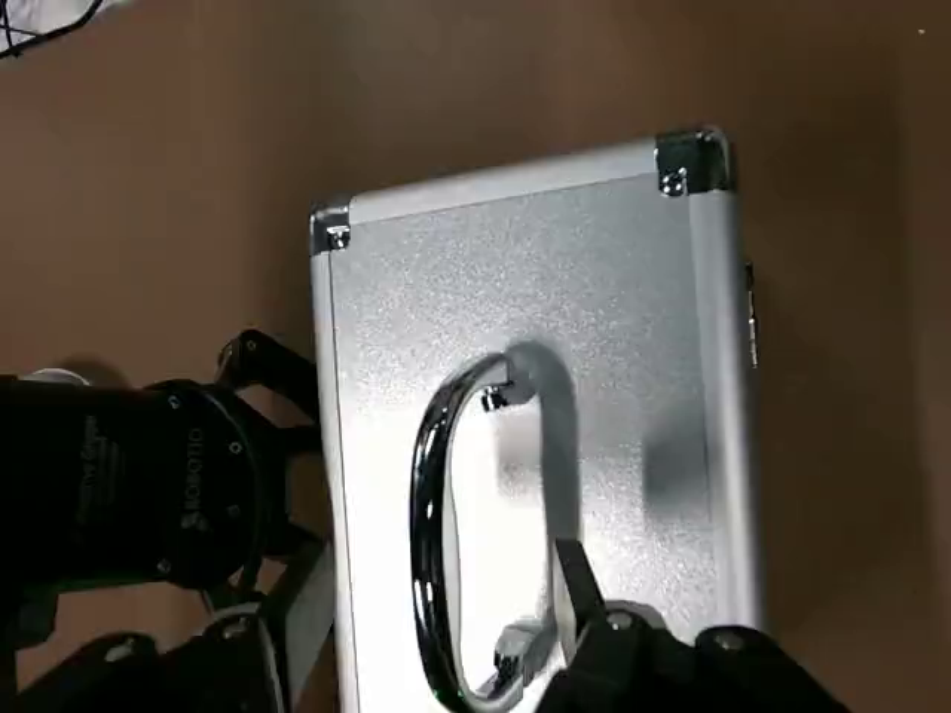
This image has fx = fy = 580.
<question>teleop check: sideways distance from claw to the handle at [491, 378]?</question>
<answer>Right 0.013 metres.</answer>
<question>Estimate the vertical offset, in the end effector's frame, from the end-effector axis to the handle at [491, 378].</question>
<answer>Up 0.045 metres.</answer>
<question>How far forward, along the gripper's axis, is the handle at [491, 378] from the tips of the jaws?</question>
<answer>0.030 metres.</answer>
